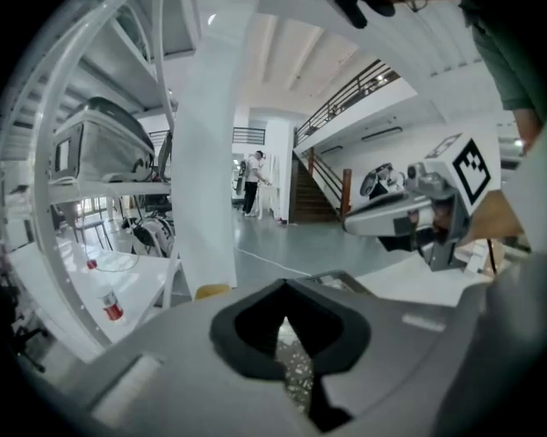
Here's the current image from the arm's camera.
Prompt: what is distance between the pillar at x=205, y=167 and the point at x=376, y=131
Round it.
Response: 13 feet

Prompt: I want to know how far the point at x=362, y=117 is from the camera. Round it.
Response: Close to 6 feet.

Prompt: Which one is less deep in the scene, the pillar at x=205, y=167 or the point at x=270, y=170?
Response: the pillar at x=205, y=167

Prompt: Identify whichever of the point at x=285, y=119 and the point at x=302, y=96 lies farther from the camera.
Response: Farther: the point at x=285, y=119

Prompt: i need the depth for the point at x=375, y=111
Round it.
Response: The depth is 5 feet.

